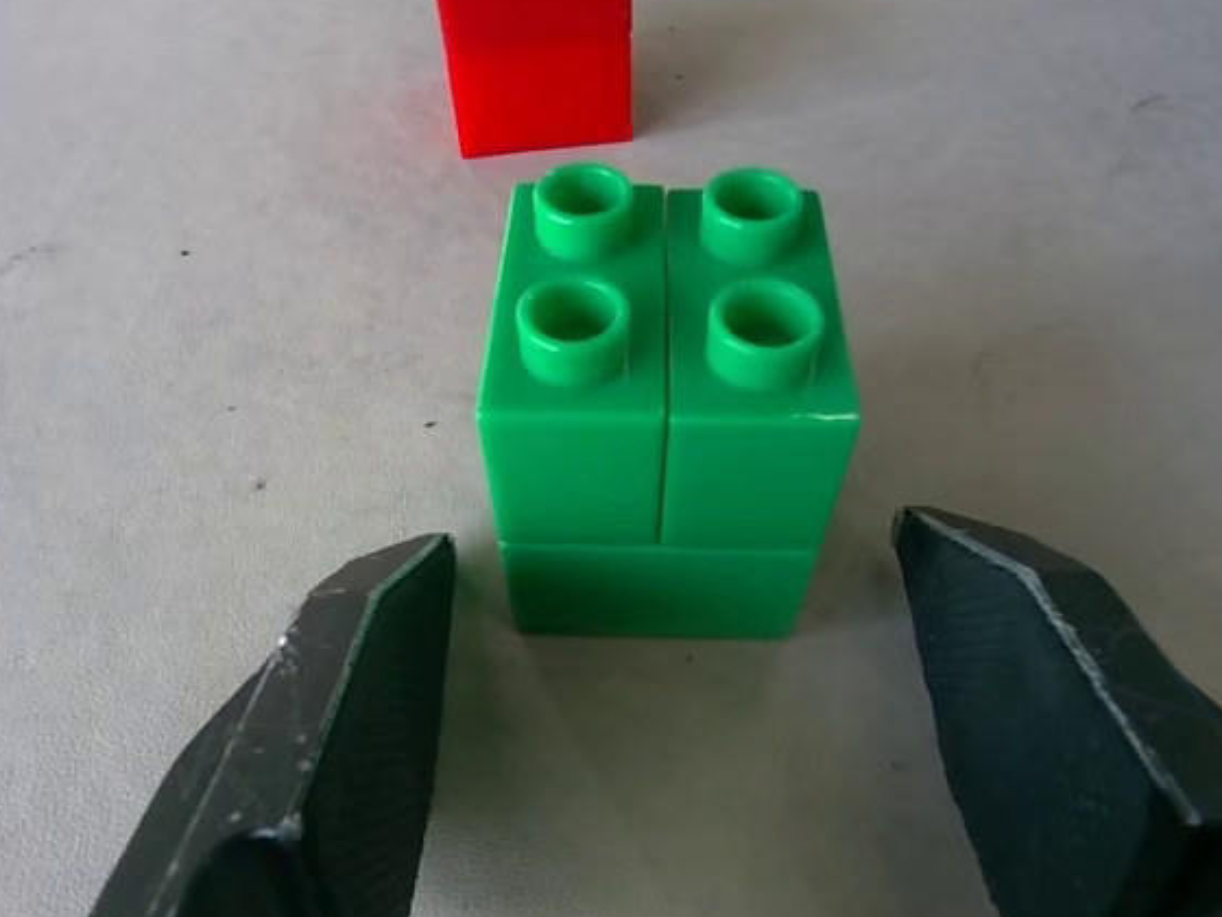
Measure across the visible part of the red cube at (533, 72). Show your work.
Actual span ≈ 3.0 cm
Edge pixels: (448, 72), (631, 72)
Span in the image = 631 - 448 = 183 px
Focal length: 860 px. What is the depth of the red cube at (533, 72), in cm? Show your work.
Distance from the camera = focal length · actual span / span in the image = 860 · 3.0 / 183 = 14.1 cm
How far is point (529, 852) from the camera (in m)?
0.087
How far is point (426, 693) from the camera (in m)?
0.085
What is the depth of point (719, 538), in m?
0.083
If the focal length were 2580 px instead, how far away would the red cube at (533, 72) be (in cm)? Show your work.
Distance from the camera = focal length · actual span / span in the image = 2580 · 3.0 / 183 = 42.3 cm
